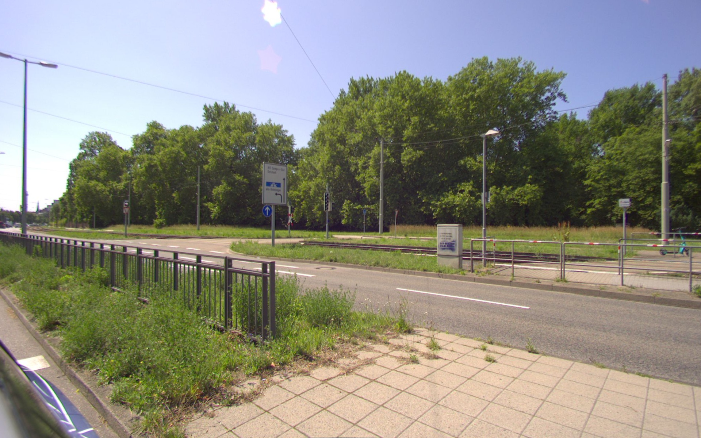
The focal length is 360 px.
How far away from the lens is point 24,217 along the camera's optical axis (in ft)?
54.1

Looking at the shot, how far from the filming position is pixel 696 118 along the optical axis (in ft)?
144

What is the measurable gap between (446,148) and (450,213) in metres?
9.95

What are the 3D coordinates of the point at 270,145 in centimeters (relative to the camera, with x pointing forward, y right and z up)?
(7284, -1496, 1413)

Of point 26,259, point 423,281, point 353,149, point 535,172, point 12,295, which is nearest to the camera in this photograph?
point 12,295

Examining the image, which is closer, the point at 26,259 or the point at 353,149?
the point at 26,259

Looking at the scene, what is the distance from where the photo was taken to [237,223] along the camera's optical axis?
68786mm

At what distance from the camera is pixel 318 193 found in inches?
2082

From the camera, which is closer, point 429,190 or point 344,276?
point 344,276

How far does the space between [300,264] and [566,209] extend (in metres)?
47.5

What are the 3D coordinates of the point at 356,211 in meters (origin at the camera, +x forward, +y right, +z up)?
(51.91, 1.57, 0.91)

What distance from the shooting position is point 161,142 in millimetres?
78511

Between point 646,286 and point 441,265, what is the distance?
5135 millimetres

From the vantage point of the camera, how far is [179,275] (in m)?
8.77

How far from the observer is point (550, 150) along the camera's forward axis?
1805 inches

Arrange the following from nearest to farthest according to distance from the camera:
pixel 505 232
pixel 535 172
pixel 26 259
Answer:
pixel 26 259, pixel 505 232, pixel 535 172

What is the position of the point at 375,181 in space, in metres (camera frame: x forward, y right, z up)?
(47.49, 3.90, 4.60)

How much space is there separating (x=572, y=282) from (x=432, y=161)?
4138 cm

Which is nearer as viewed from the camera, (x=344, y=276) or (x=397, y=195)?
(x=344, y=276)

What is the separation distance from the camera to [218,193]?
67200 mm

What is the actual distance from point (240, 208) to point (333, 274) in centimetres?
6306

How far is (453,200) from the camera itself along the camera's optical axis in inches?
1669

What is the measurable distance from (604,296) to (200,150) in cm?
7812
